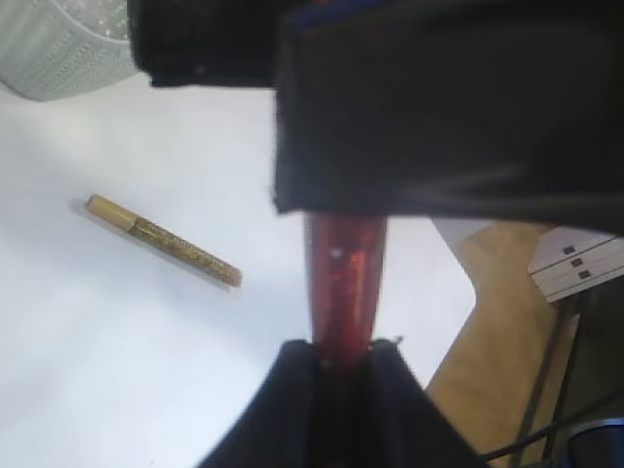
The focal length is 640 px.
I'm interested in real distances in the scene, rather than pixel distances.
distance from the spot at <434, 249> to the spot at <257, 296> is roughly 0.308 m
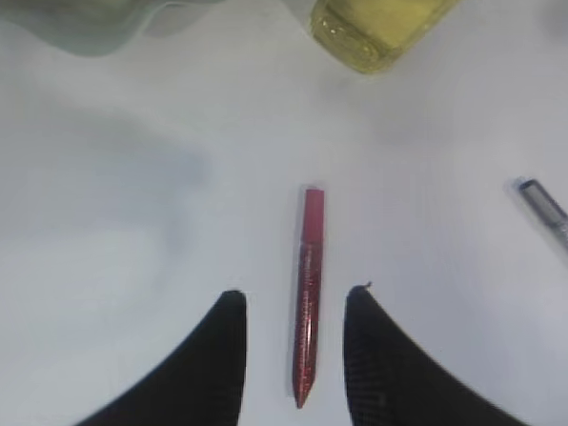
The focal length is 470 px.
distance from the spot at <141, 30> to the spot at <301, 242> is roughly 0.159 m
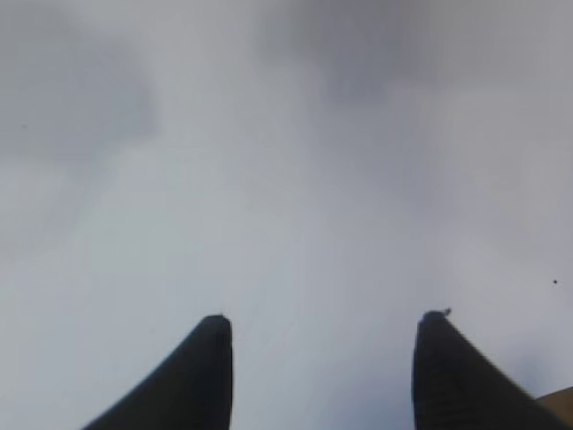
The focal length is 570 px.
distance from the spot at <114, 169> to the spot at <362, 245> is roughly 0.118 m
